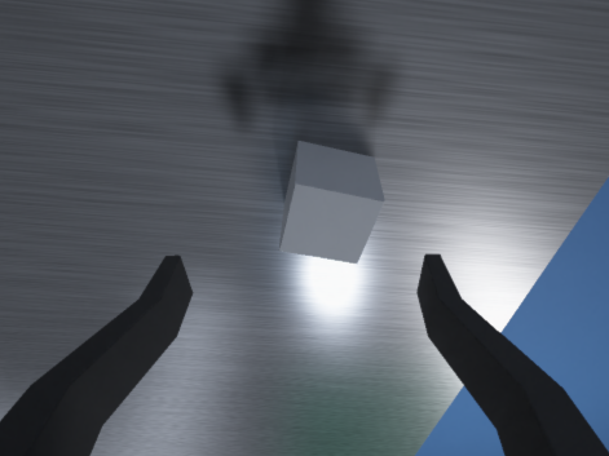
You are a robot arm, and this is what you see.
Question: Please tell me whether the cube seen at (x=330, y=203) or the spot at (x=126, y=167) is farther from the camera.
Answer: The spot at (x=126, y=167)

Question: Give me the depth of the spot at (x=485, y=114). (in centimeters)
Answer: Around 18.5 centimeters

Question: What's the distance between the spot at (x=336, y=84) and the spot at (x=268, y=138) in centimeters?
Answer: Around 4.4 centimeters

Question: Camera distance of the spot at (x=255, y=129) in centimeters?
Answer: Around 19.3 centimeters

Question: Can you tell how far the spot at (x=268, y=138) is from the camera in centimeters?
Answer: Around 19.6 centimeters

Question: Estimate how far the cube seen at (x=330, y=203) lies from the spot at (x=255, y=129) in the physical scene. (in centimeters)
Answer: Around 5.9 centimeters

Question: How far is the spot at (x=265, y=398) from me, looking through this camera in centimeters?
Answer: Around 37.3 centimeters

